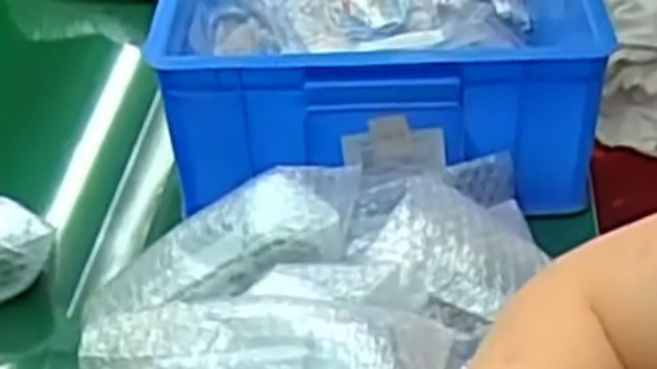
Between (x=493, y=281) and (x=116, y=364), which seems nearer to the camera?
(x=116, y=364)

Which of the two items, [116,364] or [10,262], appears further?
[10,262]

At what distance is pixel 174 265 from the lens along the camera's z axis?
0.715 m

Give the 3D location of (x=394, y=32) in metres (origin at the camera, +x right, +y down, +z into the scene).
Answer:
(0.059, -0.136, 0.929)

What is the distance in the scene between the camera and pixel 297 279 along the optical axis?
2.153ft

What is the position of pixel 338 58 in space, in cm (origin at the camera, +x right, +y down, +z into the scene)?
(0.7, -9.1, 75.4)

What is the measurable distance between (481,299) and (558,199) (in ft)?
0.657

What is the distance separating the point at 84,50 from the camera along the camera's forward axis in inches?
48.07

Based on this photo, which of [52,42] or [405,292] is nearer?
[405,292]

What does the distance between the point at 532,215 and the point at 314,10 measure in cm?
27.5

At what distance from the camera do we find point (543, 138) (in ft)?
2.597

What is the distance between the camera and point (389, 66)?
2.438 ft

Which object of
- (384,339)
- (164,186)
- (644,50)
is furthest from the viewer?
(644,50)

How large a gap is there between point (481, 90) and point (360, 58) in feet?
0.299

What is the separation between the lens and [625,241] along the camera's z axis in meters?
0.365

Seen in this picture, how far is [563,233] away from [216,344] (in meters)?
0.370

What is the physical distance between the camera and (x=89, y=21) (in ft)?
3.884

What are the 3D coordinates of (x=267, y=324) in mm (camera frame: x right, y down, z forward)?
(-34, 78, 585)

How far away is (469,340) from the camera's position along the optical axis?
2.123 ft

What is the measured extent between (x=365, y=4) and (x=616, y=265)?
630mm

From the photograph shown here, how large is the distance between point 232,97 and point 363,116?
0.098 metres

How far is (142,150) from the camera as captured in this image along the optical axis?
88.2cm

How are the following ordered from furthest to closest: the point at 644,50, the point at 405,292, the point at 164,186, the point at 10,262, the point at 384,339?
the point at 644,50
the point at 164,186
the point at 10,262
the point at 405,292
the point at 384,339
